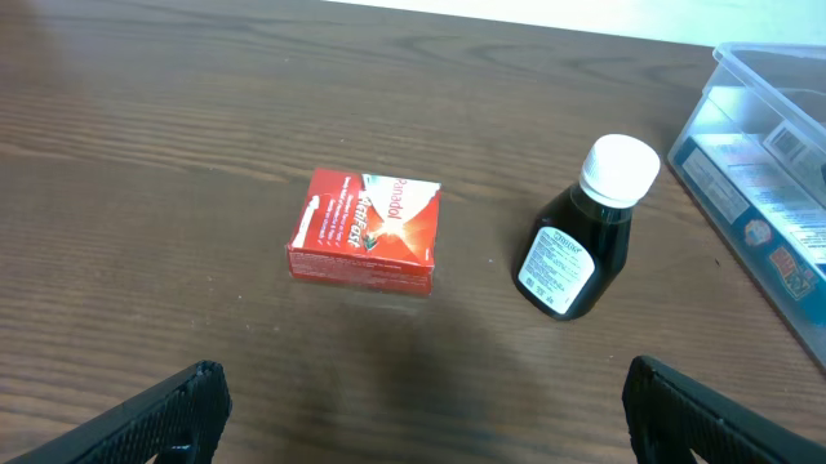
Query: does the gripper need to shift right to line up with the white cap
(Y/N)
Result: Y
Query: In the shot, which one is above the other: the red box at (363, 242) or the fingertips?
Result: the red box at (363, 242)
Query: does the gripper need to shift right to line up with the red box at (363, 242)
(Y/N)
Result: N
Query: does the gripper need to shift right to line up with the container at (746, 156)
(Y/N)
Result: Y
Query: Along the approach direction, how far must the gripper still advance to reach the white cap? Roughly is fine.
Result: approx. 106 millimetres
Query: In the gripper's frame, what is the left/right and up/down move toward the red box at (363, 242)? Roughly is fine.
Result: 30 millimetres to the left and 40 millimetres down
